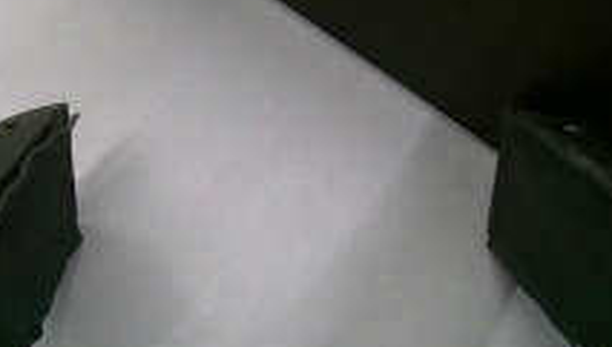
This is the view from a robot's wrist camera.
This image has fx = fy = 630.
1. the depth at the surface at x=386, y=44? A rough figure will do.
~11 cm.
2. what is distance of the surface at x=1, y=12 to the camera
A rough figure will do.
~12 cm.
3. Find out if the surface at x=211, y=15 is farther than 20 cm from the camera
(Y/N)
N.
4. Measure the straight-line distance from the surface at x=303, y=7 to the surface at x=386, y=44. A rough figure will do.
~2 cm.
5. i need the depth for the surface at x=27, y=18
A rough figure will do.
~11 cm.
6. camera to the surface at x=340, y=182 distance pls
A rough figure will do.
~11 cm.
